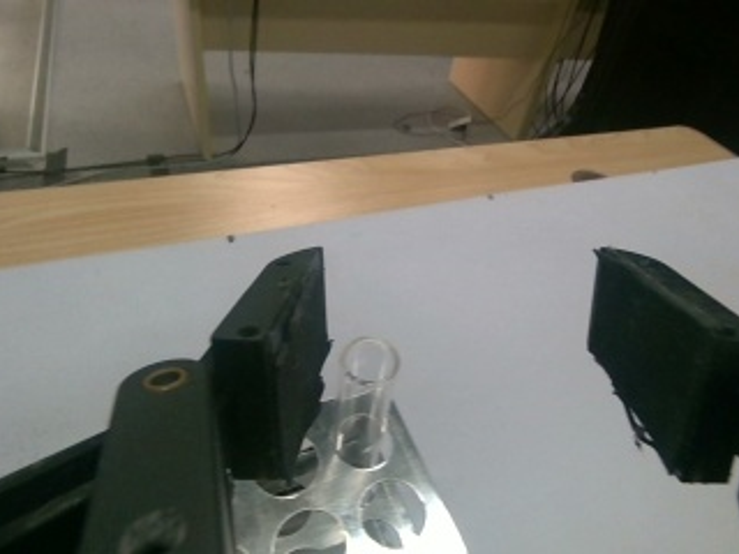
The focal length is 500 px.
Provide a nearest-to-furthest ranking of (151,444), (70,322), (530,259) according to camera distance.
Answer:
1. (151,444)
2. (70,322)
3. (530,259)

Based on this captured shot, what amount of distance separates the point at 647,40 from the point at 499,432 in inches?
55.02

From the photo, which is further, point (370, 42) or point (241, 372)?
point (370, 42)

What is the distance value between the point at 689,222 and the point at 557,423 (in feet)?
0.88

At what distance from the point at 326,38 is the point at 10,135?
3.203ft

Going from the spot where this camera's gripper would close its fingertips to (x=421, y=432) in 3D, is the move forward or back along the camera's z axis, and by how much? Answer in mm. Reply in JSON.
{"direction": "forward", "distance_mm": 128}

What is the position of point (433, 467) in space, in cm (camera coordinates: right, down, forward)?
(2.9, 8.7, 22.6)

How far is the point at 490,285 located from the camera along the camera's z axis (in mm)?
320

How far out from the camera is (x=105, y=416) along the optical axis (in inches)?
8.93

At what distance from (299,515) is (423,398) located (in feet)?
0.41

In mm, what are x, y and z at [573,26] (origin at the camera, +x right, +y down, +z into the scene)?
(692, -848, 1638)

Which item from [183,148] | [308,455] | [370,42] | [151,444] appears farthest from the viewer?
[183,148]

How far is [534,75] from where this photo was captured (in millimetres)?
1760

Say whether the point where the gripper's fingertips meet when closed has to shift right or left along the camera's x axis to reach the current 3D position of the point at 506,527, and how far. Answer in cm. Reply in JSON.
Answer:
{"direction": "right", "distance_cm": 4.0}

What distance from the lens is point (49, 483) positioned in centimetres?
6.4

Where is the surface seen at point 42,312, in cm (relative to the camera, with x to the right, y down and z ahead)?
(-16.3, 1.8, 26.3)

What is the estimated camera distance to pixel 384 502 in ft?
0.46

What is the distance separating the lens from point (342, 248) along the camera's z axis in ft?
1.07

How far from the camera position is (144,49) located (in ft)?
6.95

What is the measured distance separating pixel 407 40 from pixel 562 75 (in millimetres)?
606

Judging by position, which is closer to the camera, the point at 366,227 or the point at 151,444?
the point at 151,444

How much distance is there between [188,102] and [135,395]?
6.206 feet

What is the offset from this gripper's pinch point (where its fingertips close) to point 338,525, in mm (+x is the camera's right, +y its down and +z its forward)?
(-27, 65, 25)

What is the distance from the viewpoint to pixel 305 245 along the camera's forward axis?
0.32 meters

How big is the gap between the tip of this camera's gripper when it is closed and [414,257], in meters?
0.22

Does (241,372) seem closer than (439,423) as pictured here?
Yes

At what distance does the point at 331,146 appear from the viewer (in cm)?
173.3
